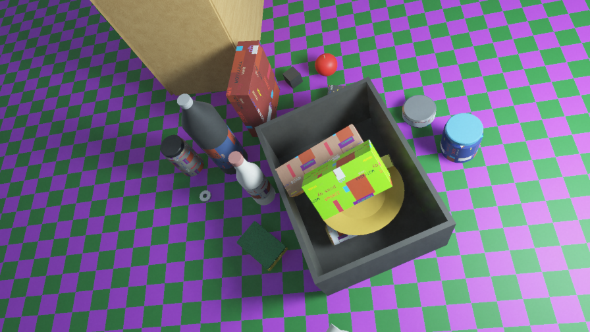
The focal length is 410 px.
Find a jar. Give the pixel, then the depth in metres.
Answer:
[461,138], 0.942 metres

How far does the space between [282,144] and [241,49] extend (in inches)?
10.41

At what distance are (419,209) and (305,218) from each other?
0.280m

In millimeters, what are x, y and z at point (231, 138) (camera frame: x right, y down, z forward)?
(-161, -71, 1049)

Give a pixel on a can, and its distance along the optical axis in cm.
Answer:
(419, 110), 107.2 cm

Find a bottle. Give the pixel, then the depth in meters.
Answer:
(252, 179), 0.964 meters

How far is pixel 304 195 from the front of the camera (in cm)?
107.9

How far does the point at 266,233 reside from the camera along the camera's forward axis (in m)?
1.034

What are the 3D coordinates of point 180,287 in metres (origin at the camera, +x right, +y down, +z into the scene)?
(-0.293, 0.309, 1.052)

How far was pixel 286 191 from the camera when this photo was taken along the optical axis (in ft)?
3.054

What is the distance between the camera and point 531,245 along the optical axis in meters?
0.914

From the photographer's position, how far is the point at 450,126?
960mm

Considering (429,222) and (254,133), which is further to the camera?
(254,133)

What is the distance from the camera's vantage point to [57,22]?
1.617 m

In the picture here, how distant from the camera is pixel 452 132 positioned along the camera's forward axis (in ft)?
3.125

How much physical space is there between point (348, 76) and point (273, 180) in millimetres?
379

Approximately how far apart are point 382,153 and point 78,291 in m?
0.890

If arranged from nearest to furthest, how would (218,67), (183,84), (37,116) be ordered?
(218,67) → (183,84) → (37,116)

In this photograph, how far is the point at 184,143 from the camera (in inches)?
42.65

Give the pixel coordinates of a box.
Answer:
(346, 180)

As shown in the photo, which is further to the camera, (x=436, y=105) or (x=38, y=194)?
(x=38, y=194)
